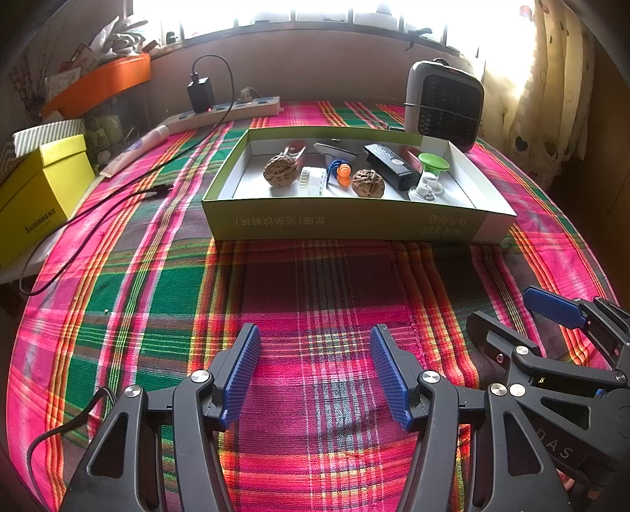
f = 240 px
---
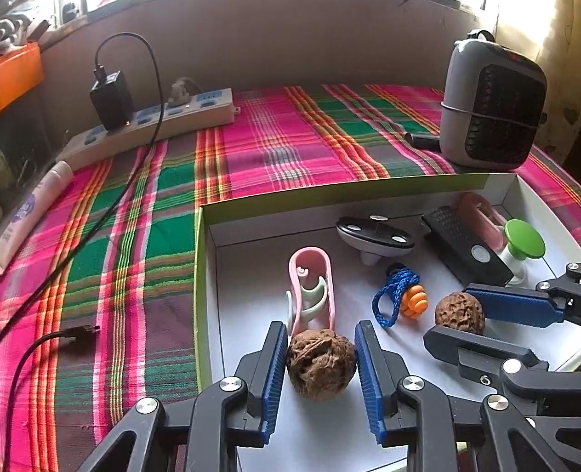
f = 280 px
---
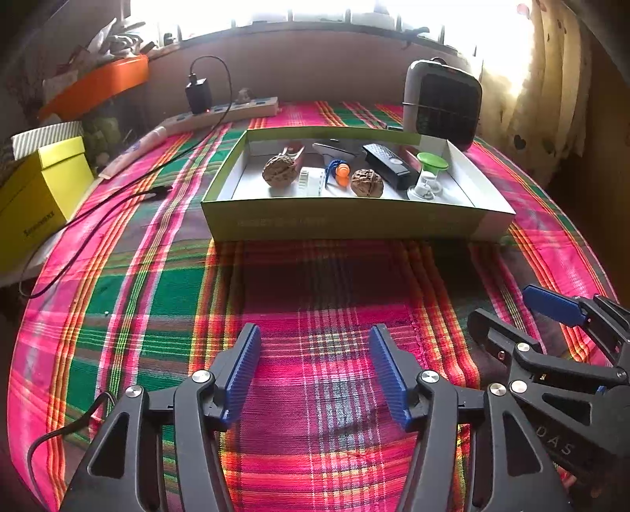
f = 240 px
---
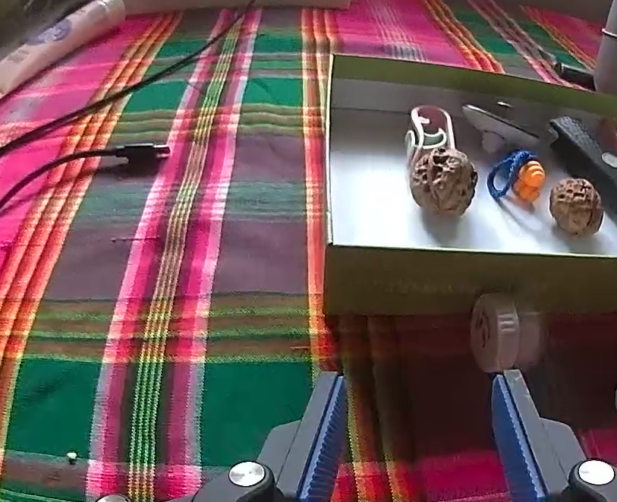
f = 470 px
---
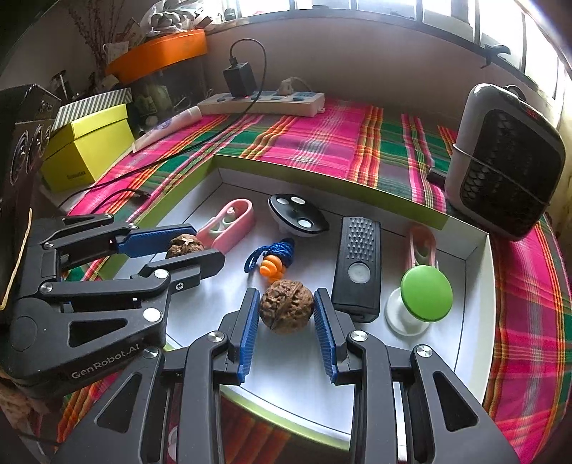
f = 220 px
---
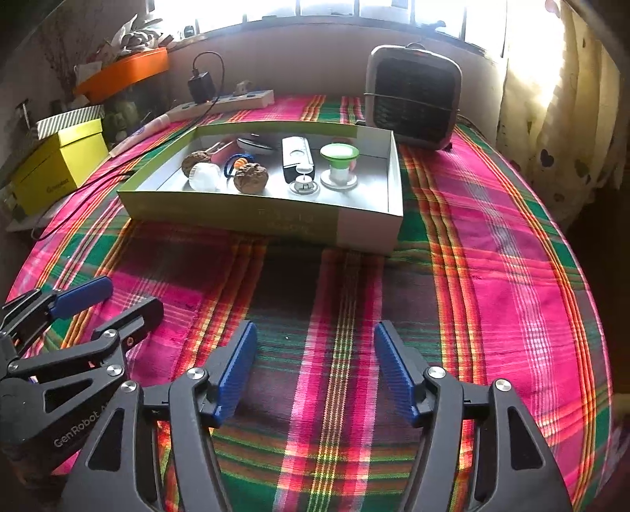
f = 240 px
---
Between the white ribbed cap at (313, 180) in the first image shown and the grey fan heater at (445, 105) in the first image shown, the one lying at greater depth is the grey fan heater.
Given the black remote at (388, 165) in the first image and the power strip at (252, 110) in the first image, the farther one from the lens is the power strip.
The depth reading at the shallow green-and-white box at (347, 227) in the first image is 15.8 centimetres.
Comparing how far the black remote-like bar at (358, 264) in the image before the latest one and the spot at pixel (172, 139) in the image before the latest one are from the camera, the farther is the spot at pixel (172, 139) in the image before the latest one.
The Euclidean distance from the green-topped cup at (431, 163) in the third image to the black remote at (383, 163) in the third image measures 4.6 centimetres.
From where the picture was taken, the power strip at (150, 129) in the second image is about 29.3 centimetres away.
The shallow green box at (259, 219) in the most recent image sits 15.3 centimetres from the camera.
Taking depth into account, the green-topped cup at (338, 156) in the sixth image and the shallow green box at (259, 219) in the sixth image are 8.5 centimetres apart.
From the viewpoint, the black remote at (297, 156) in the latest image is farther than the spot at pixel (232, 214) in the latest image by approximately 4.3 centimetres.
